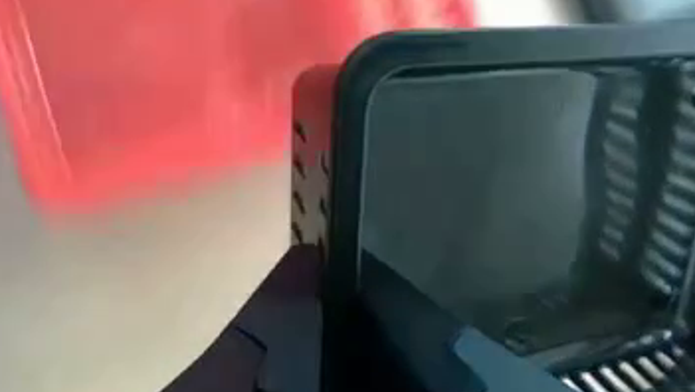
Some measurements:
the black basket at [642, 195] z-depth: 0.174m
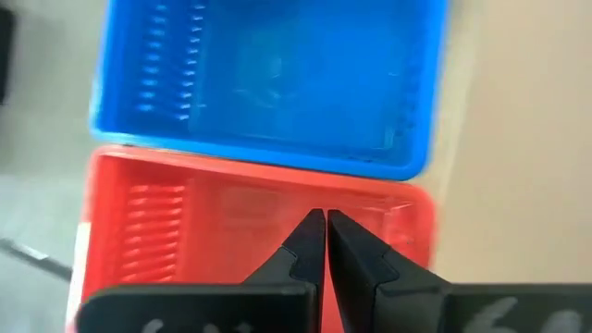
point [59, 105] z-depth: 1.706m
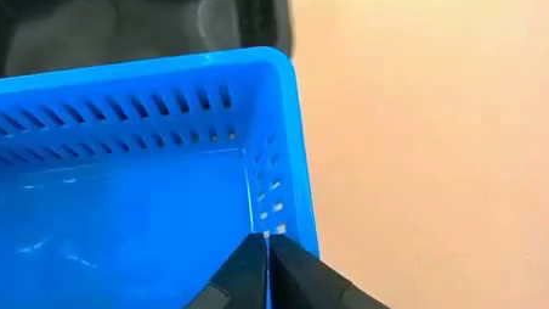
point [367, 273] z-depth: 0.312m
